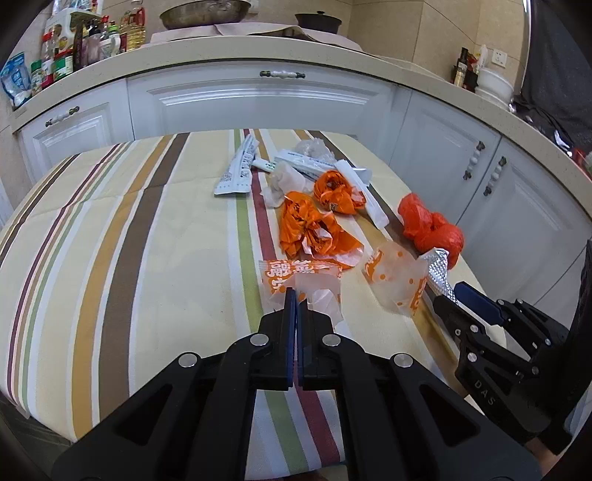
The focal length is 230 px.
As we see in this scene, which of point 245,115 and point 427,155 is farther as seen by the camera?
point 427,155

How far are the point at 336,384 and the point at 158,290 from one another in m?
0.156

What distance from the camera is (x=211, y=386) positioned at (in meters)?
0.063

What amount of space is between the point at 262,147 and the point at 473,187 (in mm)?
541

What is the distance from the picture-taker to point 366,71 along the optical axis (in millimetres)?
512

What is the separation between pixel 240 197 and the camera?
25.6 cm

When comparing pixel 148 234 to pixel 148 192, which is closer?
pixel 148 234

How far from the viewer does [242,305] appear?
162 millimetres

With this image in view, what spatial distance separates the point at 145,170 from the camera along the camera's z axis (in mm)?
285

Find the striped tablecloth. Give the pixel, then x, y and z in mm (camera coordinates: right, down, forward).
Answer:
(147, 241), at (-147, 2, 192)

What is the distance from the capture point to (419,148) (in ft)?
2.012

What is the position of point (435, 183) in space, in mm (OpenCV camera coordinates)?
(422, -171, 589)

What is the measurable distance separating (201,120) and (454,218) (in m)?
0.743

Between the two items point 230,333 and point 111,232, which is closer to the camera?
point 230,333

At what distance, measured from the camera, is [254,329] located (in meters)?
0.150

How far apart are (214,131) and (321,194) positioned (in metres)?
0.311

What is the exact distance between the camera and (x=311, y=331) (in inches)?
3.51

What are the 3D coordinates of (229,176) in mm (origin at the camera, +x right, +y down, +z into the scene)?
(-81, -76, 258)
